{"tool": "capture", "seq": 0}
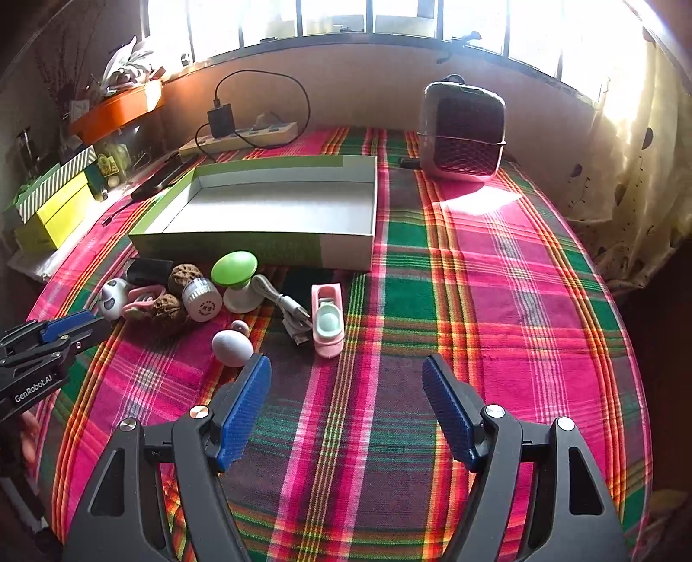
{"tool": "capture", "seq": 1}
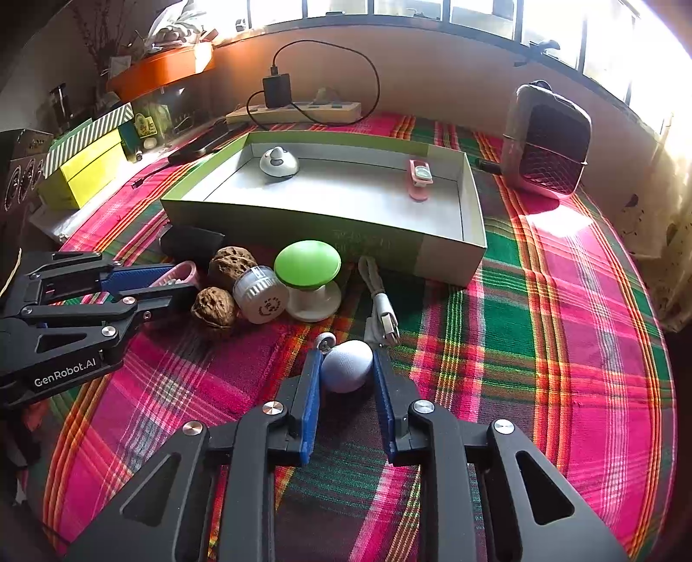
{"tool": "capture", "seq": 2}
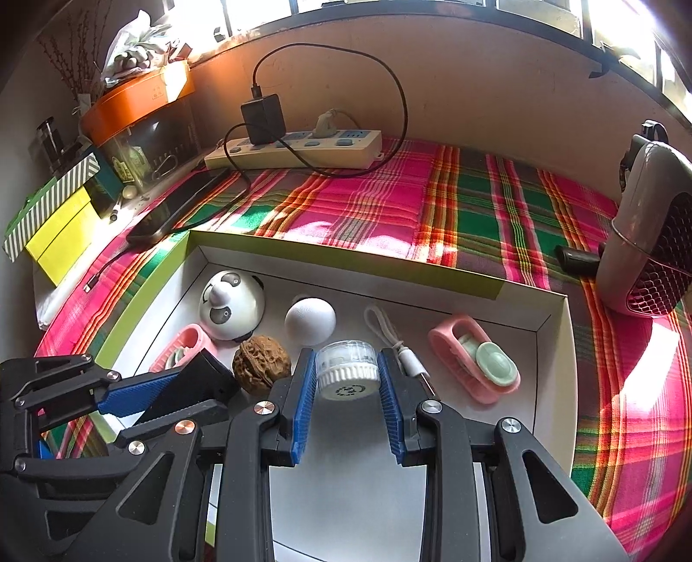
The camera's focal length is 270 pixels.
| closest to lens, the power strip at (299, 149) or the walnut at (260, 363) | walnut |
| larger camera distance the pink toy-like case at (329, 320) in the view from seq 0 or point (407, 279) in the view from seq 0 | point (407, 279) in the view from seq 0 |
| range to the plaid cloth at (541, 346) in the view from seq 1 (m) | 0.129 |
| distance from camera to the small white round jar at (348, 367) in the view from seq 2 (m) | 0.104 |
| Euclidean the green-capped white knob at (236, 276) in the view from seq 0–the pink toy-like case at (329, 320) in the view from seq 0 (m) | 0.068 |
